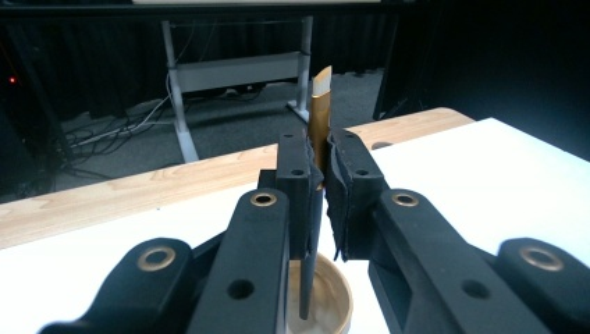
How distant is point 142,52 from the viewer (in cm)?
175.7

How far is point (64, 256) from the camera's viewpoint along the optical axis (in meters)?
0.27

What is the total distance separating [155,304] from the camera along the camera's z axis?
0.161 ft

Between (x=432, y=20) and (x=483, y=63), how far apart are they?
0.30m

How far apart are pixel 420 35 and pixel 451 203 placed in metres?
1.19

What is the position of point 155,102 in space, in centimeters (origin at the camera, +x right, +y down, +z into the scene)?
(-90.3, -41.9, 194.4)

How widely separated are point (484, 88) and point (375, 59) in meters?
1.61

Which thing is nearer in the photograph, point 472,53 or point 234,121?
point 472,53

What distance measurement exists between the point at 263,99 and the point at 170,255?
216.3cm

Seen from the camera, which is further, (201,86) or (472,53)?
(201,86)

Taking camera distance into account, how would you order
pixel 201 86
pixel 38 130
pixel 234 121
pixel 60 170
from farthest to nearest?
1. pixel 234 121
2. pixel 201 86
3. pixel 60 170
4. pixel 38 130

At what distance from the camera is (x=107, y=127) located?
1.73 metres

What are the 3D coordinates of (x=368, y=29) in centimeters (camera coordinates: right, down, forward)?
(57.9, -108.8, 238.5)

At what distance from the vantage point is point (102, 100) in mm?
1749

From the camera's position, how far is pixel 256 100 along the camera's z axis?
2.13 m

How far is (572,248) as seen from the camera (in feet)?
1.06

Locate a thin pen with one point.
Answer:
(320, 105)

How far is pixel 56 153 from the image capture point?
1327mm
